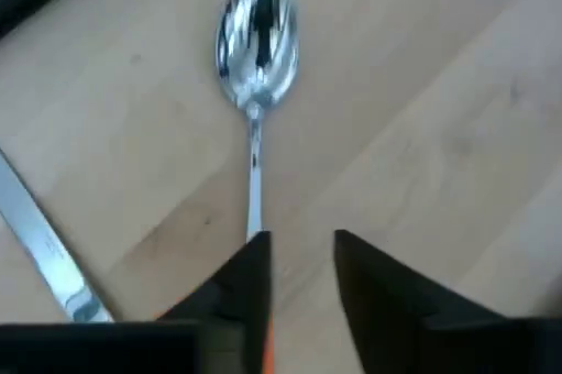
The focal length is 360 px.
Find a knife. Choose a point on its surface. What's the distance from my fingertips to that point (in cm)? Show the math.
Where the fingertips would meet: pixel (299, 241), depth ≈ 11.0 cm
Knife: pixel (79, 301), depth ≈ 16.8 cm
Ahead = object depth - fingertip depth = 16.8 - 11.0 = 5.8 cm
Right of the fingertips ≈ -9.9 cm
Down from the fingertips ≈ 3.9 cm
Straight-line distance = √(ahead² + right² + down²) = √(5.8² + (-9.9)² + 3.9²) = 12.1 cm
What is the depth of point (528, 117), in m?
0.226
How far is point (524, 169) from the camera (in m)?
0.224
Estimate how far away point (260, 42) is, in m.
0.176
